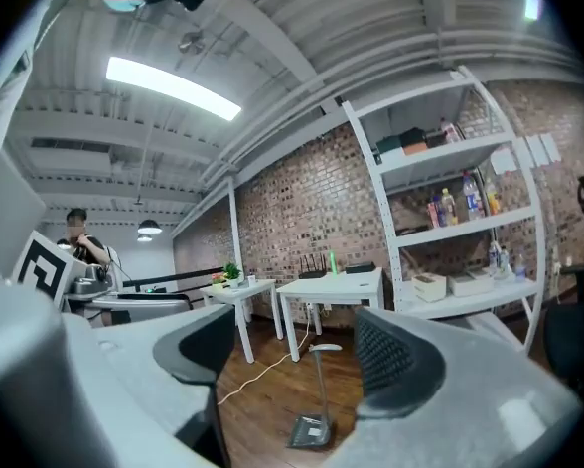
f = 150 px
camera depth of the spot at pixel (393, 168) = 2 ft.
Euclidean the spot at pixel (342, 243)–the spot at pixel (233, 253) = 6 ft.
distance from camera to the spot at pixel (250, 272) = 8 ft.
camera depth of the spot at pixel (303, 341) = 5 ft.
distance between the spot at pixel (312, 140) and the spot at pixel (303, 341) = 8 ft.
farther of the spot at pixel (342, 243) and the spot at pixel (233, 253) = The spot at pixel (233, 253).
